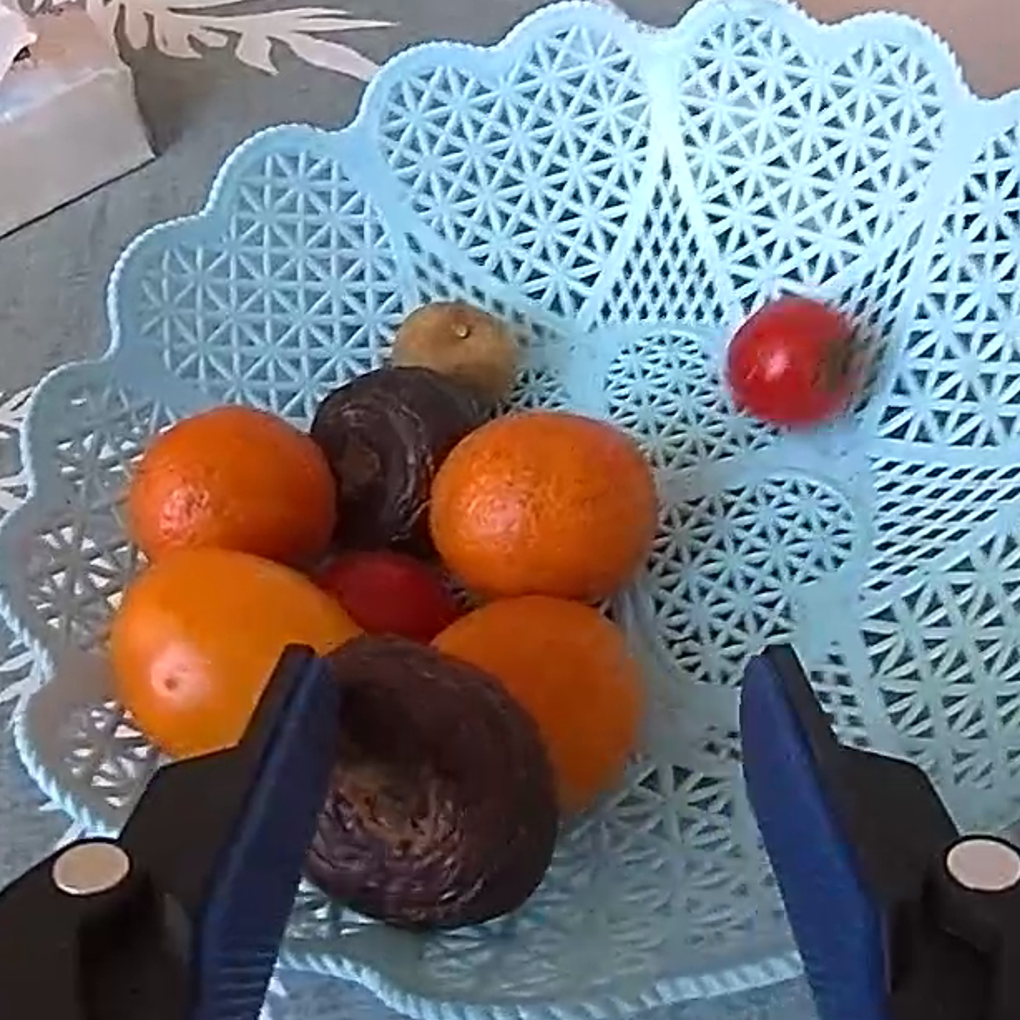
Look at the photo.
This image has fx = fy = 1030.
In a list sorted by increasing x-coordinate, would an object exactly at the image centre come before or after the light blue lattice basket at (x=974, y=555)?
before
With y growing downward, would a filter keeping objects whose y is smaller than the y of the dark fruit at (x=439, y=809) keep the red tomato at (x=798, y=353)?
yes
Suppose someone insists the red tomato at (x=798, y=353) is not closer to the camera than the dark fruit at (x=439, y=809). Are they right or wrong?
right
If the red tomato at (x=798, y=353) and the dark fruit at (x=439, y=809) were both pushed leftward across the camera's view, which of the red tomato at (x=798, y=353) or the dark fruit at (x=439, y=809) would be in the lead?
the dark fruit
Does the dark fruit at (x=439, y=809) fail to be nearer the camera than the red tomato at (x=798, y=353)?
no
